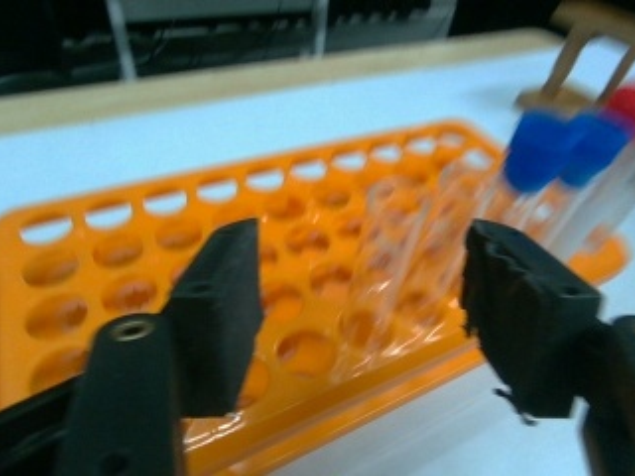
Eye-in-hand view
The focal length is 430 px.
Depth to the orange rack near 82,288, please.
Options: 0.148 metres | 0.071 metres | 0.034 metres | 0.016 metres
0.148 metres
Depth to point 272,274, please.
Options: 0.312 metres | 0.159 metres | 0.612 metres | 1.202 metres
0.159 metres
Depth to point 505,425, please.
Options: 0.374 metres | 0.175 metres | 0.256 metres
0.175 metres
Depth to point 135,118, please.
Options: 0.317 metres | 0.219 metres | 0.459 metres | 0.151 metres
0.317 metres
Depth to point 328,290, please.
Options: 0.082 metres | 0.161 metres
0.161 metres
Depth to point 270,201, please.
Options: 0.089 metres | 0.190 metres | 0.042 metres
0.190 metres
